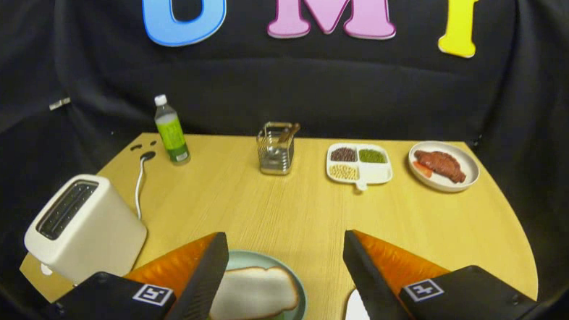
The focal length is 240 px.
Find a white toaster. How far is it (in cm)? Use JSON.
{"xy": [95, 224], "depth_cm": 25.3}
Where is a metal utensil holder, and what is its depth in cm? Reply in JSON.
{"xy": [276, 152], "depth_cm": 56.4}
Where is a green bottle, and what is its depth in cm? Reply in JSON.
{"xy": [166, 116], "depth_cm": 57.2}
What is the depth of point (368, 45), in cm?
59.8
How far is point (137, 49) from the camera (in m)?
0.657
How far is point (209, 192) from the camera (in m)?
0.528
